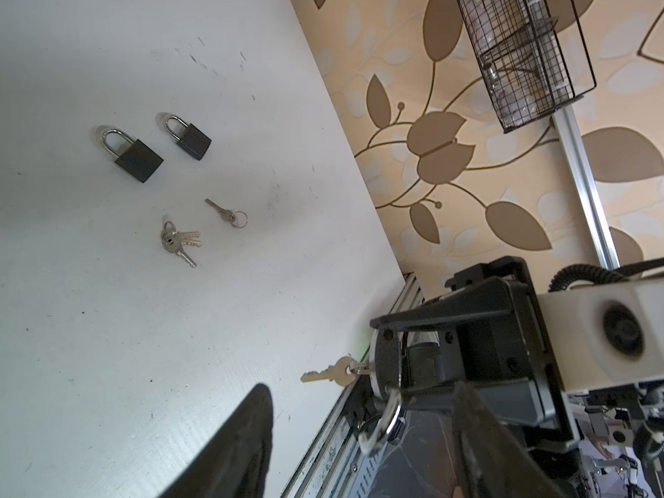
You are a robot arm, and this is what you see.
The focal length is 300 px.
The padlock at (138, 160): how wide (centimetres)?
That'd be about 3.1 cm.
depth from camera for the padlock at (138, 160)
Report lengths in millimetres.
294 mm from the camera.
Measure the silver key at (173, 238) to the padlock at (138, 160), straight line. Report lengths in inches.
Best guess: 3.1 in.
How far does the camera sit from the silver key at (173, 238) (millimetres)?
310 mm or so.
